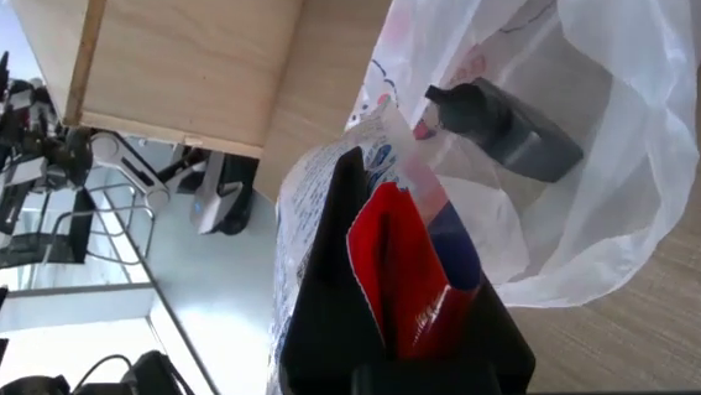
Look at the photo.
- Which object lies further away from the lens, the spot at (671,129) or the spot at (200,292)? Answer in JSON.
- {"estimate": "spot at (200,292)"}
- Estimate the real-world distance between the spot at (645,6) and the spot at (200,292). I need it in cm. Answer in JSON.
- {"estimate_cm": 233.0}
- Depth estimate for the spot at (645,6), please. I need it in cm. Answer in JSON.
- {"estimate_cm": 23.5}
- need distance the spot at (294,342) to the spot at (671,129)
I need it in cm. Answer in JSON.
- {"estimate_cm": 27.2}
- Quick one: how much further out is the spot at (467,166) than the spot at (294,342) in cm? Answer in JSON.
- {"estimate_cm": 30.5}
- Which is more close to camera, the spot at (183,152) or the spot at (679,118)? Answer in JSON.
- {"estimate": "spot at (679,118)"}
- Measure the straight-line distance from the spot at (467,166) to the spot at (679,118). I need it in cm. Answer in JSON.
- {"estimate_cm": 16.1}
